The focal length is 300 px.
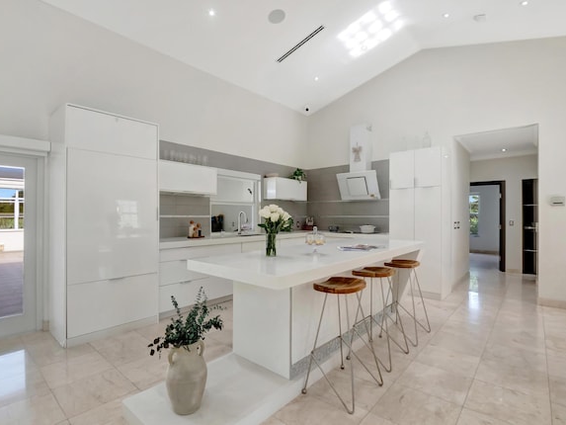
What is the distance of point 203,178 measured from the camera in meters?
4.20

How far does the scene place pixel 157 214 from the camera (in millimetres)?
3369

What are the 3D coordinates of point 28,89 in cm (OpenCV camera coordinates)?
(-254, -122, 291)

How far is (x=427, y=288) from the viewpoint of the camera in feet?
15.2

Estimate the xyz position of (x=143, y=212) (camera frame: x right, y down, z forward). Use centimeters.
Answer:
(-152, -1, 323)

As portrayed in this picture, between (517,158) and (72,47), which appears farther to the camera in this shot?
(517,158)

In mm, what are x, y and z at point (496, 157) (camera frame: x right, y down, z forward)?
(4567, -1178, 6646)

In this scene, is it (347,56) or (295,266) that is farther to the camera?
(347,56)

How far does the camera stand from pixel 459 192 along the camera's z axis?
5404 mm

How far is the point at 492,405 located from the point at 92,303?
3.33 meters

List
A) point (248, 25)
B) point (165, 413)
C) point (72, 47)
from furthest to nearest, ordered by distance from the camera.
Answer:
point (248, 25) → point (72, 47) → point (165, 413)

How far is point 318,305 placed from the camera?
94.6 inches

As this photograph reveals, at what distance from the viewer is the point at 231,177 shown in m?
4.98

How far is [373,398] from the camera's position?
6.71ft

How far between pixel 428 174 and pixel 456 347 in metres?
2.55

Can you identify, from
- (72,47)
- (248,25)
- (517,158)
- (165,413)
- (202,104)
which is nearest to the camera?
(165,413)

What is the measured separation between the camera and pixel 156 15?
3360 mm

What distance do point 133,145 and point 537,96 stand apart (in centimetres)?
528

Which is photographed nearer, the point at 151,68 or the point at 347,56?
the point at 151,68

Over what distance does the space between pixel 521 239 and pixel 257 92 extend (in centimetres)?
606

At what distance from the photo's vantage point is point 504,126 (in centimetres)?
452

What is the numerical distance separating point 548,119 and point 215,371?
5146mm

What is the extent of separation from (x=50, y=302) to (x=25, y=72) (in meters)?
2.33
